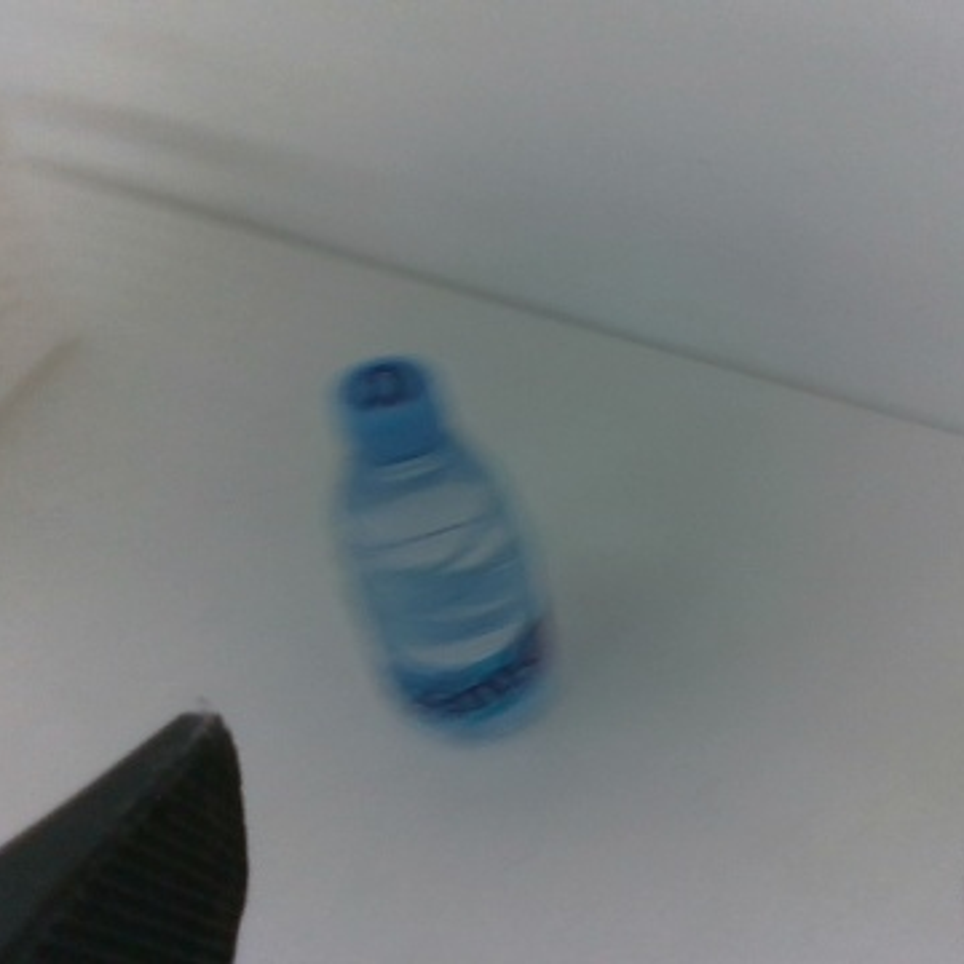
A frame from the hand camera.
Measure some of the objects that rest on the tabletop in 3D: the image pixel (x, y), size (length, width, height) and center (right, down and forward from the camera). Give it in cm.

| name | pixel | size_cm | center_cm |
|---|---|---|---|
| blue plastic bottle | [435, 555] | [5.5, 3.8, 16.2] | [-1.1, 3.8, 39.8] |

